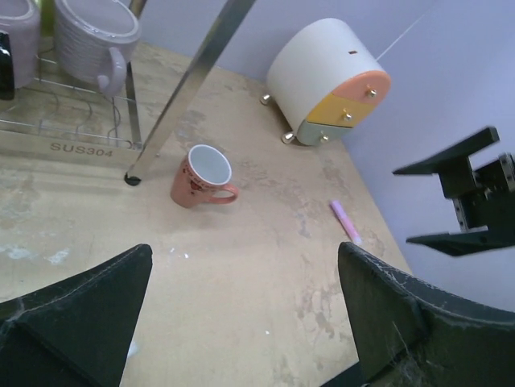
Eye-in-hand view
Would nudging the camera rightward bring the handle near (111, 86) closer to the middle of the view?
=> no
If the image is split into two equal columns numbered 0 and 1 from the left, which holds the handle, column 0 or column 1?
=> column 0
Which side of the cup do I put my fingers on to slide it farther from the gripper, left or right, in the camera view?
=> right
